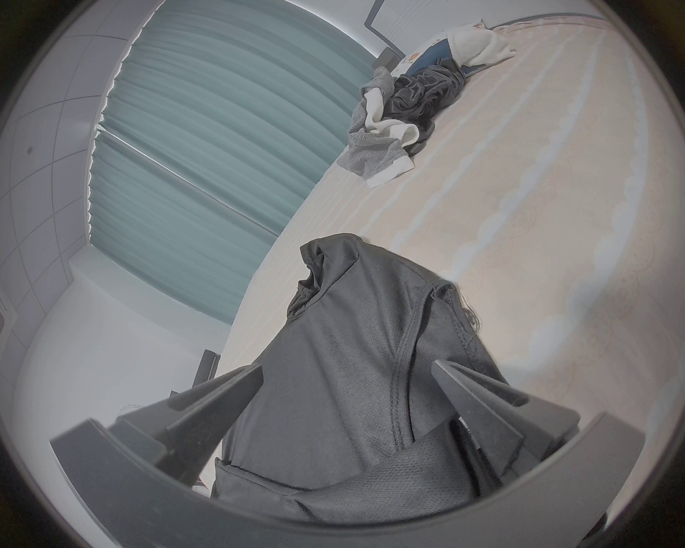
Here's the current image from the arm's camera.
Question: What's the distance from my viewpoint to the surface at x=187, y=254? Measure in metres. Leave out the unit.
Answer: 1.673

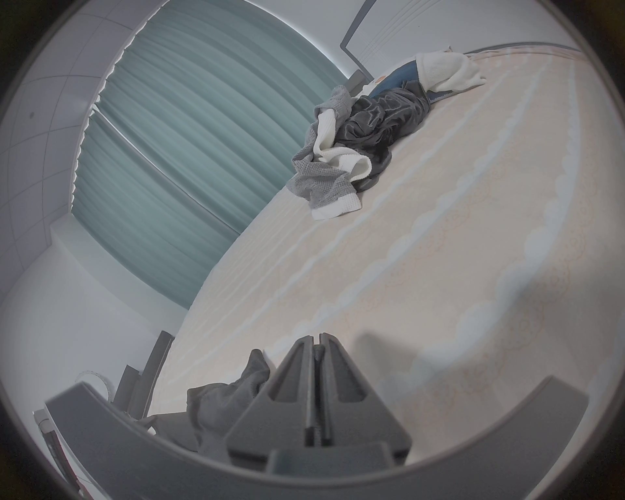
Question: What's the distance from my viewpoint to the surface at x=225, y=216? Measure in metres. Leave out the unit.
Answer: 1.548

